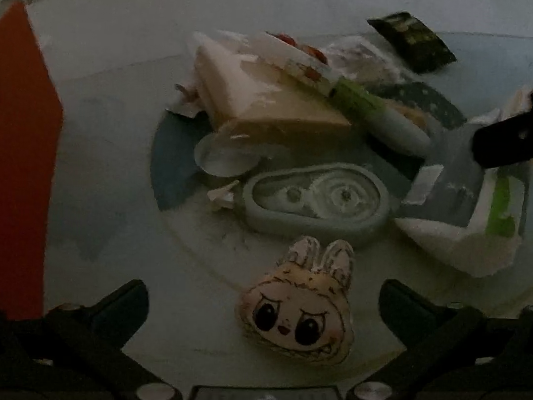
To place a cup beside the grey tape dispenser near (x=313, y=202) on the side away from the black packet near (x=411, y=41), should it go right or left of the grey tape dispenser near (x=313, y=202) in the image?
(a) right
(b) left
b
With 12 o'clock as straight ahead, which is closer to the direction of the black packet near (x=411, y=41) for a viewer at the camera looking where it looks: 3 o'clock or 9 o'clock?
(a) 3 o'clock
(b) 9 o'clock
a
